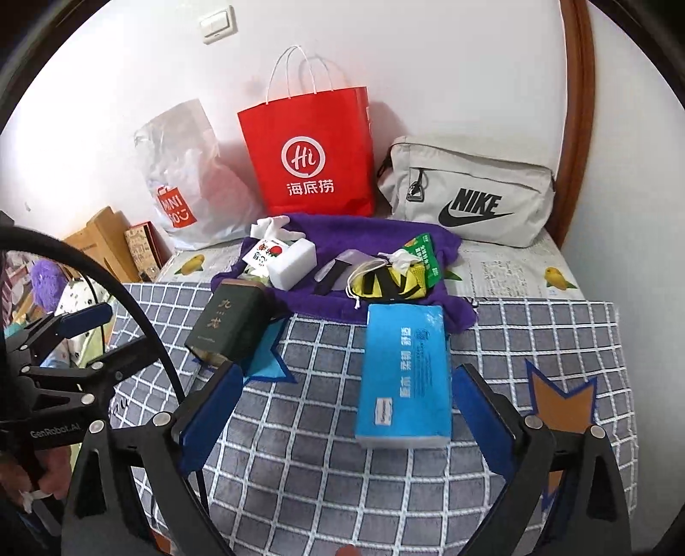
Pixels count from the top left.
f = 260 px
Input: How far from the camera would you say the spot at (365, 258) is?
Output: Approximately 16.7 inches.
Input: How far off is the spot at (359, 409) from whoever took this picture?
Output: Approximately 8.8 inches.
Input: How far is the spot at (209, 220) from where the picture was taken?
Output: Approximately 18.6 inches.
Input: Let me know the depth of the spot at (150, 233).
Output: Approximately 28.9 inches.
